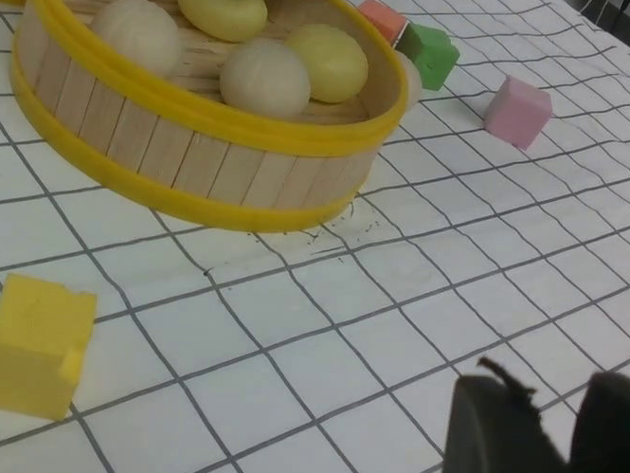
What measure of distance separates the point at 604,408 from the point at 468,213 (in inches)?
17.55

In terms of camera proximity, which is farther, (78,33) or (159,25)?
(159,25)

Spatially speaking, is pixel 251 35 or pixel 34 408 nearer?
pixel 34 408

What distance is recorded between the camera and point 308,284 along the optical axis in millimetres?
427

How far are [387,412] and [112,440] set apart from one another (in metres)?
0.129

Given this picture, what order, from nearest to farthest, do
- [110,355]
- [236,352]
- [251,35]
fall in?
[110,355], [236,352], [251,35]

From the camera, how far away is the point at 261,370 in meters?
0.370

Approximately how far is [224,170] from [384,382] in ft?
0.406

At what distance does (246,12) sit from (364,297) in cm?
19.2

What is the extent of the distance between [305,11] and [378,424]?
0.284 m

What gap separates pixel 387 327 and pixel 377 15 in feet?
0.975

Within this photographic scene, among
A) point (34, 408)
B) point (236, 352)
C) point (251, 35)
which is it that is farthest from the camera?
point (251, 35)

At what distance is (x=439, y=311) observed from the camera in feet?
1.504

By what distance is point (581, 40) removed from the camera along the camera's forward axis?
3.026 feet

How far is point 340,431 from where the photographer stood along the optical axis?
14.30 inches

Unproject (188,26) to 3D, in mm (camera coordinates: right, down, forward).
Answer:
(-77, -128, 513)

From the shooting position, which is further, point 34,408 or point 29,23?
point 29,23

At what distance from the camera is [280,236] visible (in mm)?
449

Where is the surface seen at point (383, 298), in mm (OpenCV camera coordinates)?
(34, 31, 445)

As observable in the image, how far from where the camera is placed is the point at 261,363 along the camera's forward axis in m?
0.373

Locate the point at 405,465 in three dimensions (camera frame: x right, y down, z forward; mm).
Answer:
(37, 95, 365)

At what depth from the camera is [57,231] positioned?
0.379 meters

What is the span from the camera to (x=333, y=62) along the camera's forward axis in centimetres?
49.0
